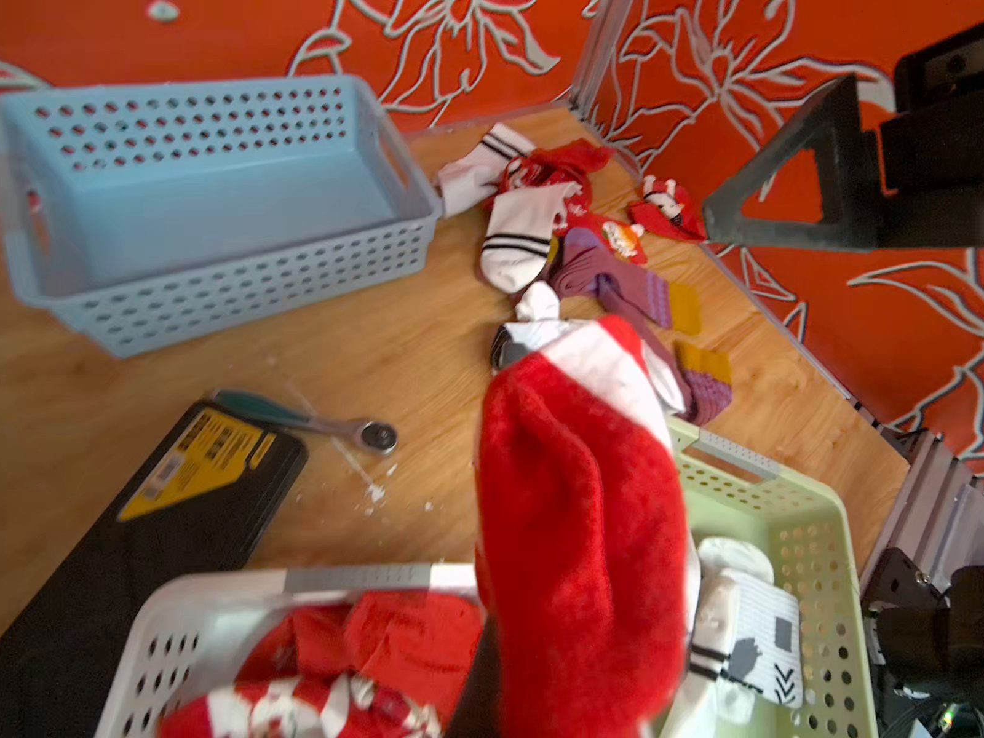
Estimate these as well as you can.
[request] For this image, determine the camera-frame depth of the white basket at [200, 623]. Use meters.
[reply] The white basket at [200, 623] sits 0.253 meters from the camera.
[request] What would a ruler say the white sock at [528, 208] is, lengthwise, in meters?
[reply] The overall length of the white sock at [528, 208] works out to 0.117 meters.
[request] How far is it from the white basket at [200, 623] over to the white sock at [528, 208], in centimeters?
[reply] The white basket at [200, 623] and the white sock at [528, 208] are 41.7 centimeters apart.
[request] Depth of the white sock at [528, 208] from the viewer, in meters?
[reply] The distance between the lens and the white sock at [528, 208] is 0.453 meters.
